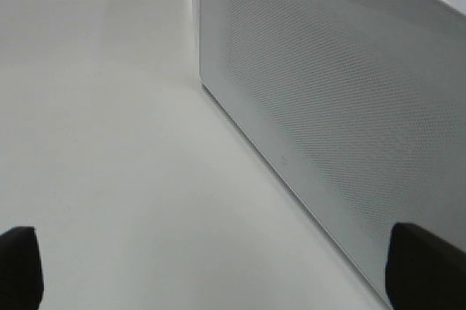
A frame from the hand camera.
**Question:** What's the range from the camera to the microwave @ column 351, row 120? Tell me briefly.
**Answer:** Maybe 31.2 centimetres.

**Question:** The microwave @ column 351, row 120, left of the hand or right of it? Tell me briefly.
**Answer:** right

